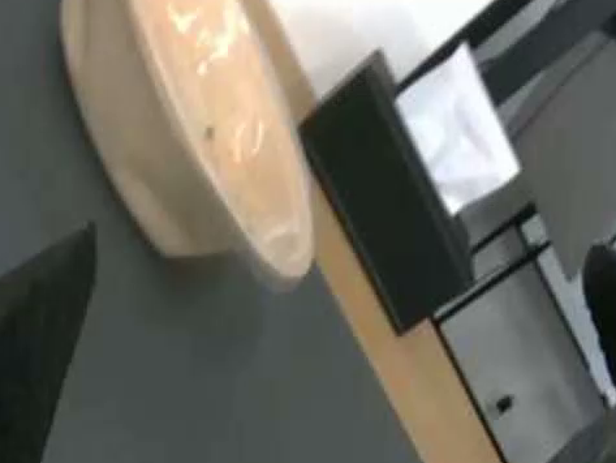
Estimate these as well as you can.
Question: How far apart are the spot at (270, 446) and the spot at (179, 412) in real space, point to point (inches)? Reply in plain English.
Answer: The actual distance between the spot at (270, 446) and the spot at (179, 412) is close to 3.1 inches.

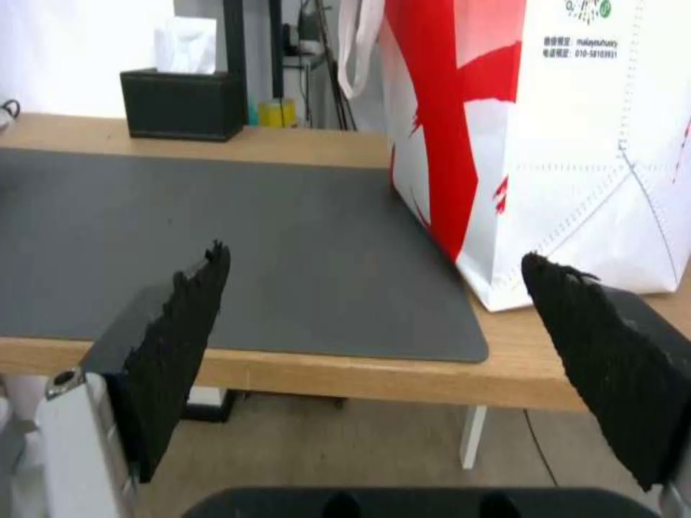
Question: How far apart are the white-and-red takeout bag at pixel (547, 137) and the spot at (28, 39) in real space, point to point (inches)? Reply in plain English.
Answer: The actual distance between the white-and-red takeout bag at pixel (547, 137) and the spot at (28, 39) is close to 43.9 inches.

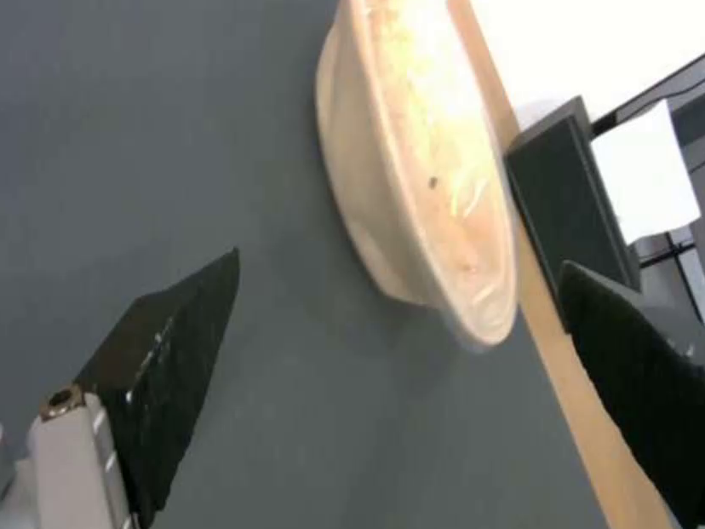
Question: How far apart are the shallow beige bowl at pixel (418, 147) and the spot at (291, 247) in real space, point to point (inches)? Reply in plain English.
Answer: The actual distance between the shallow beige bowl at pixel (418, 147) and the spot at (291, 247) is close to 4.7 inches.

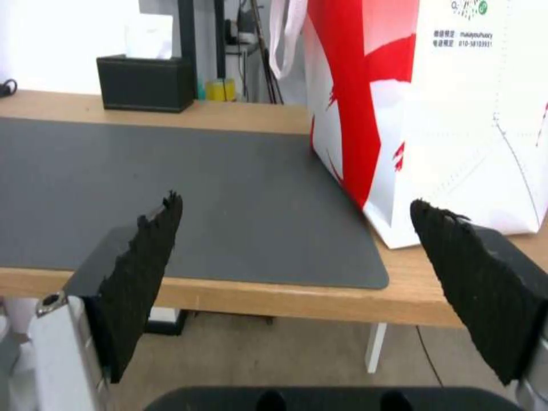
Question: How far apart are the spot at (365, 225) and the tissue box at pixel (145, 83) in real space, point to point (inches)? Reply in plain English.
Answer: The actual distance between the spot at (365, 225) and the tissue box at pixel (145, 83) is close to 24.1 inches.

